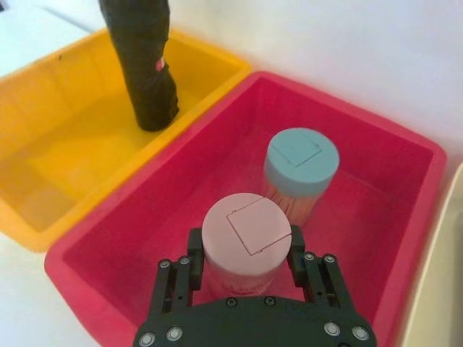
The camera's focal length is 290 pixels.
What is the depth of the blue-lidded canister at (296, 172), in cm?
19.8
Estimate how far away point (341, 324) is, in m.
0.100
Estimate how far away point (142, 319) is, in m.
0.206
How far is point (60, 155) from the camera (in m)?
0.292
